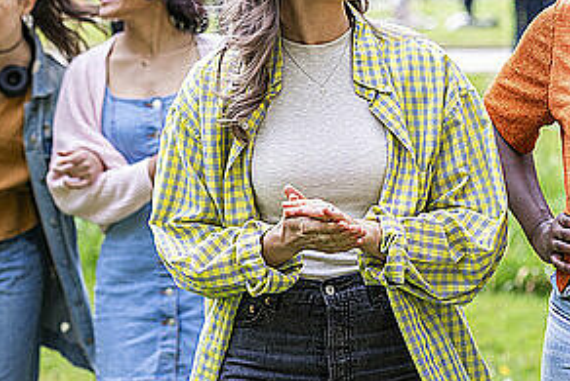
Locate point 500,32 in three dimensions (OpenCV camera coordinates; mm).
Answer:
(3740, -2740, 24181)

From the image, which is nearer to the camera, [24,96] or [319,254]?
[319,254]

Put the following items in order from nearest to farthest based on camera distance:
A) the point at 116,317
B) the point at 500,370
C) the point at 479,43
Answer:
the point at 116,317 → the point at 500,370 → the point at 479,43

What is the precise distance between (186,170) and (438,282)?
613 mm

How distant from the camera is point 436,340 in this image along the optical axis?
120 inches

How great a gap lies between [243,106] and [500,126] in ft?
2.10

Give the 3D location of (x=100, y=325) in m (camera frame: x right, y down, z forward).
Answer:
(-0.55, 0.40, 4.25)

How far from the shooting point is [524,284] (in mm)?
8071

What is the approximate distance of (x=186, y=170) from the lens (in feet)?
10.2

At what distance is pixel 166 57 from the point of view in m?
4.41

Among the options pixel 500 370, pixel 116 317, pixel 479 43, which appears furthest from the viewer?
pixel 479 43

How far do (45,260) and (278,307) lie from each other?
1.69m

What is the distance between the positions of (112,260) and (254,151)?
127 cm

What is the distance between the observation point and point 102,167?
4.15 m

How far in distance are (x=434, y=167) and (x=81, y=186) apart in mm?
1381

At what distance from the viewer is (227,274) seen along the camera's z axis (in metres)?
2.97

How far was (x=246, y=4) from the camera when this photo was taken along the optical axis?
3.13 m

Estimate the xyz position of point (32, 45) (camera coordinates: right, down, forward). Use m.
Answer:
(-0.82, -0.47, 4.54)

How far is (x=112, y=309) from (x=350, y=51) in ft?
4.65

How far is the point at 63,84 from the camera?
14.1ft

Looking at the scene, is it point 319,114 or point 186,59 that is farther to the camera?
point 186,59

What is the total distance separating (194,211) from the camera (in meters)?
3.08

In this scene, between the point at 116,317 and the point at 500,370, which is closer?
the point at 116,317
